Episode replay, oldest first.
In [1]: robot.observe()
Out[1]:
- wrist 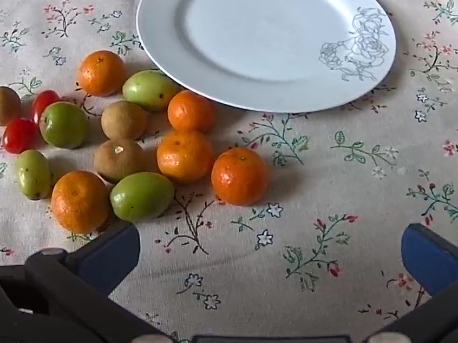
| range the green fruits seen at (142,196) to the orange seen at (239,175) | 54mm |
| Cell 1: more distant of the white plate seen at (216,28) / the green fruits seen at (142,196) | the white plate |
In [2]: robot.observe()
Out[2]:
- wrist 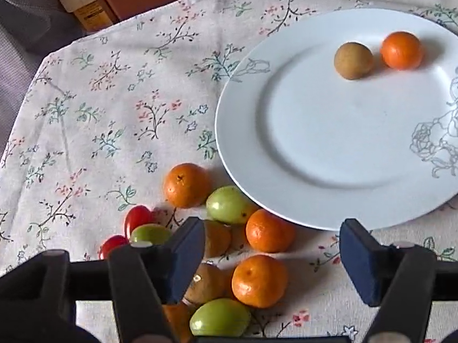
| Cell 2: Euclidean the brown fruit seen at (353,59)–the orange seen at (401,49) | 37mm |
